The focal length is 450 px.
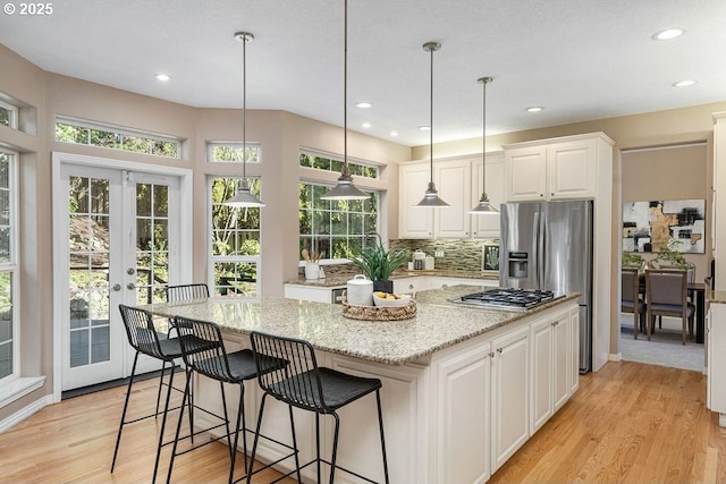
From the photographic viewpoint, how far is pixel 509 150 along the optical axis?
512cm

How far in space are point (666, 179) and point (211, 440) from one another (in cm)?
773

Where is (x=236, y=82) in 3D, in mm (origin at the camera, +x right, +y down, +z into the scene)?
(-1085, -1372, 3875)

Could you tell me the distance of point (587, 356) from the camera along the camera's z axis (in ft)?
15.1

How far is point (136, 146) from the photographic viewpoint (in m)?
4.30

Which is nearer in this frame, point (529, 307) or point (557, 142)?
point (529, 307)

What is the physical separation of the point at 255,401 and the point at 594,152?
13.1 ft

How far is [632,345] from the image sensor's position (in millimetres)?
5797

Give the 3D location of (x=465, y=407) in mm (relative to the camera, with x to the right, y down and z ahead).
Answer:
(494, 798, 2176)

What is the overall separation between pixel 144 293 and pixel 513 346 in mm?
3476

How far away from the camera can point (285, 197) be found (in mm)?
4777

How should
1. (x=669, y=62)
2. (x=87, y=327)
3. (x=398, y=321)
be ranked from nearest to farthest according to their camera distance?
1. (x=398, y=321)
2. (x=669, y=62)
3. (x=87, y=327)

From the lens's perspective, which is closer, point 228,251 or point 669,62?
point 669,62

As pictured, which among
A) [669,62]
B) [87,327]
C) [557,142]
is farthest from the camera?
[557,142]

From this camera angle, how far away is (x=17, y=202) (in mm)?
3518

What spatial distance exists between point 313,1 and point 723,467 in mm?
3616

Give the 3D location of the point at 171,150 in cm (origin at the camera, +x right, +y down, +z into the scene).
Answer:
(-195, -94, 461)

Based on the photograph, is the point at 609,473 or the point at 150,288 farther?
the point at 150,288

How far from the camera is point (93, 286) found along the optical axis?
407cm

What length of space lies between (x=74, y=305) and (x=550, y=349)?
3931 mm

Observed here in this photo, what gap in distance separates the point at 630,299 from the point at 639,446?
3889 mm

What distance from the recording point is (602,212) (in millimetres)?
4719

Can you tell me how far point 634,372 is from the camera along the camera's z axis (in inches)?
181
